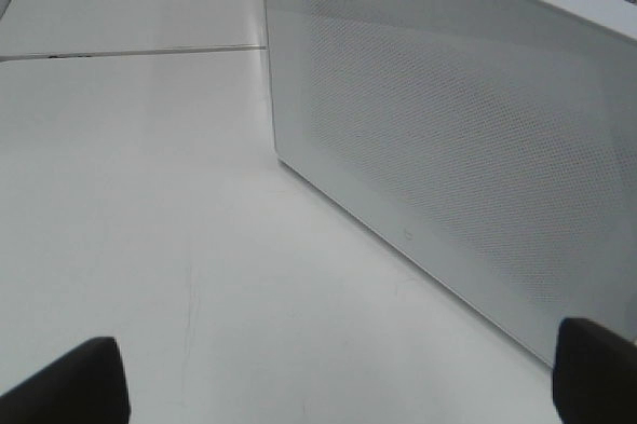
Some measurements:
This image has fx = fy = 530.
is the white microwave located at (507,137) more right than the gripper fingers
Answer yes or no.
yes
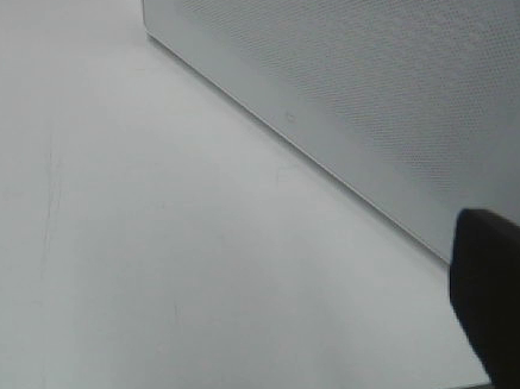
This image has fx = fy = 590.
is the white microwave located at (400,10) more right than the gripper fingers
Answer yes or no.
yes
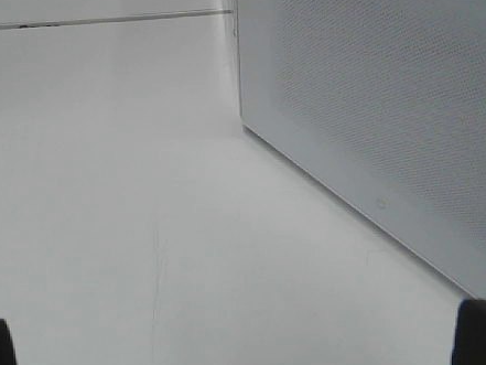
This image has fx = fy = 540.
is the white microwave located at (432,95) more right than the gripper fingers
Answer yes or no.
yes
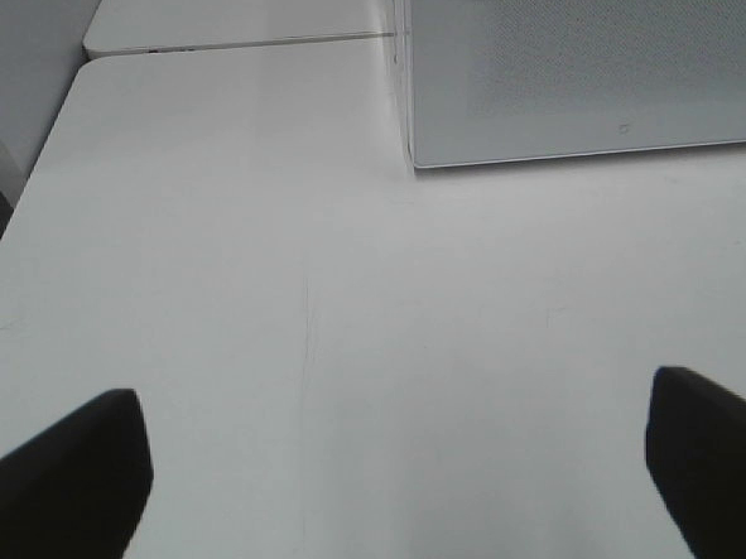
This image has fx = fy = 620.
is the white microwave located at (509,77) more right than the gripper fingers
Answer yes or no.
yes
